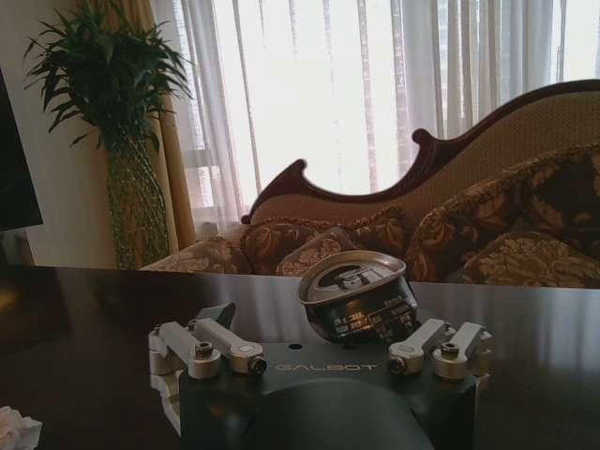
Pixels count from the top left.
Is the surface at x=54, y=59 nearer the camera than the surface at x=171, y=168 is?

Yep

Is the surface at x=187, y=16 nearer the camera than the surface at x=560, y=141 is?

Nope

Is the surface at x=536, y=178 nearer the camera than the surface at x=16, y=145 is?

Yep

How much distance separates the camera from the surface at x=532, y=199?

1.15m

